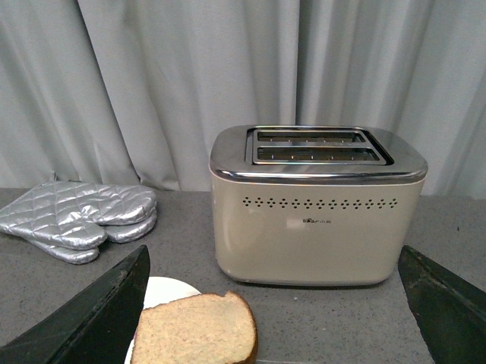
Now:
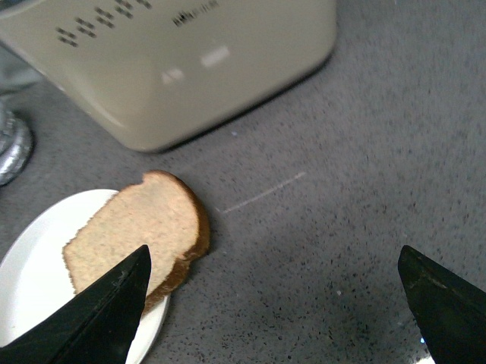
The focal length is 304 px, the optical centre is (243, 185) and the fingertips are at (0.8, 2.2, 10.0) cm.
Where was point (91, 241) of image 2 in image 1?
[165, 317]
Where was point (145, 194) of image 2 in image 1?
[221, 305]
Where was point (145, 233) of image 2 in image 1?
[209, 333]
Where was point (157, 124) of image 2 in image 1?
[250, 263]
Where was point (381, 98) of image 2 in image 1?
[414, 331]
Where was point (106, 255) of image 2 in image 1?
[171, 333]
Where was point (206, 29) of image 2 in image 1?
[315, 230]
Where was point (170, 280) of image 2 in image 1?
out of view
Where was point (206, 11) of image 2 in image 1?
[322, 223]
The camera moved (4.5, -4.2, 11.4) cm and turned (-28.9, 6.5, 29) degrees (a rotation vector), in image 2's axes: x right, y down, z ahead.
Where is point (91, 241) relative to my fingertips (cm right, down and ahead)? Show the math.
Match in image 1: (165, 317)
Lens distortion: small
With the camera's turn undone = (165, 317) rotated by (28.9, -6.5, -29) degrees = (170, 191)
Shift in x = 170 - 91 = 79 px
Pixels from centre = 170 - 243 = -73 px
Depth = (focal length * move right - pixels from centre * move ahead) / shift = (304 * 4.5 - (-73) * 11.4) / 79 = (1368 - (-832.2)) / 79 = 2200.2 / 79 = 27.9 cm
Right of the camera: about -14.2 cm
Down from the camera: about 5.2 cm
Offset = (right, down, depth) - fingertips = (-14.2, 5.2, 27.9) - (0.8, 2.2, 10.0) = (-15.0, 3.0, 17.9) cm
Is that point where the fingertips would close? no
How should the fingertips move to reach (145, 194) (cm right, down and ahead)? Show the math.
Match in image 1: (221, 305)
Lens distortion: small
With the camera's turn undone = (221, 305) rotated by (28.9, -6.5, -29) degrees = (210, 156)
Shift in x = 210 - 145 = 65 px
Pixels from centre = 210 - 243 = -33 px
Depth = (focal length * move right - pixels from centre * move ahead) / shift = (304 * 4.5 - (-33) * 11.4) / 65 = (1368 - (-376.2)) / 65 = 1744.2 / 65 = 26.8 cm
Right of the camera = (x - centre x) * depth / focal length = (145 - 243) * 26.8 / 304 = -8.6 cm
Down from the camera = (y - centre y) * depth / focal length = (194 - 185) * 26.8 / 304 = 0.8 cm
Offset = (right, down, depth) - fingertips = (-8.6, 0.8, 26.8) - (0.8, 2.2, 10.0) = (-9.4, -1.4, 16.8) cm
Is that point where the fingertips would close? no
